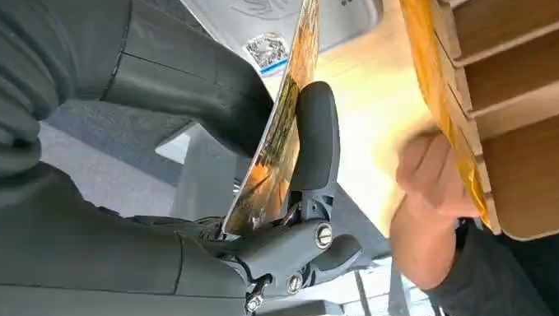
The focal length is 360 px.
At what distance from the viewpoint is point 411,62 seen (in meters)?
0.266

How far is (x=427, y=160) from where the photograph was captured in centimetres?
37.6

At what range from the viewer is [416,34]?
0.187 m

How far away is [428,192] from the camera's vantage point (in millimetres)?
384

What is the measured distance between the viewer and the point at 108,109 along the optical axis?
1359 millimetres

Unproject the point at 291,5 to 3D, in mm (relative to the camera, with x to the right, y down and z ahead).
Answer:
(6, -76, 178)

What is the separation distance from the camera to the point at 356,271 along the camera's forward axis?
4097 millimetres

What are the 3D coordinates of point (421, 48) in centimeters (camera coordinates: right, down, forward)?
(7.8, -6.0, 19.3)

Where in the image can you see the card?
(278, 135)

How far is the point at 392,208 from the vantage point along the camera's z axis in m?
0.506

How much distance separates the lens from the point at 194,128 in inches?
57.67
